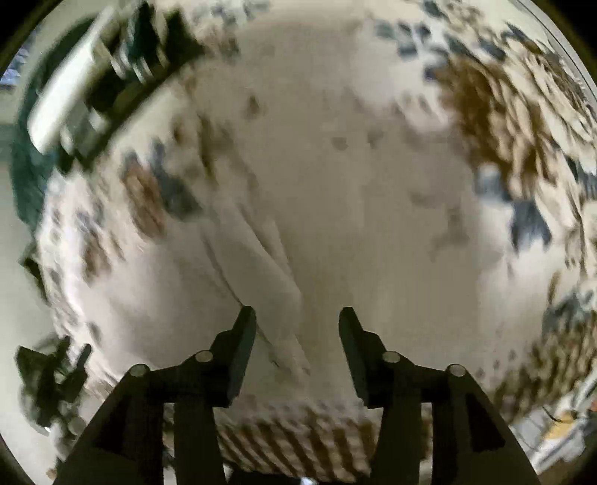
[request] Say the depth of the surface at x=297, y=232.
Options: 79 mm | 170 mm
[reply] 170 mm
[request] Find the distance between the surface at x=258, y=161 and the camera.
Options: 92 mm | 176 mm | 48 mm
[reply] 176 mm
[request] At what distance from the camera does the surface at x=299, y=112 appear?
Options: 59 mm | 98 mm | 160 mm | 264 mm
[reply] 160 mm
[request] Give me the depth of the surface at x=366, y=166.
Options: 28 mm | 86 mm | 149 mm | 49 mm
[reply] 149 mm
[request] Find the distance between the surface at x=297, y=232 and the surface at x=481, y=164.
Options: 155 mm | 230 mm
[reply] 155 mm
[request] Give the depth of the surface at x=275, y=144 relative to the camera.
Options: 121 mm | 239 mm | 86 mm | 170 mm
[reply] 170 mm
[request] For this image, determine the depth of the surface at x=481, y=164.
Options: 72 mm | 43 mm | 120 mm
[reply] 120 mm
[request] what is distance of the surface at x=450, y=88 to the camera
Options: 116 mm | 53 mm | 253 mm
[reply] 116 mm
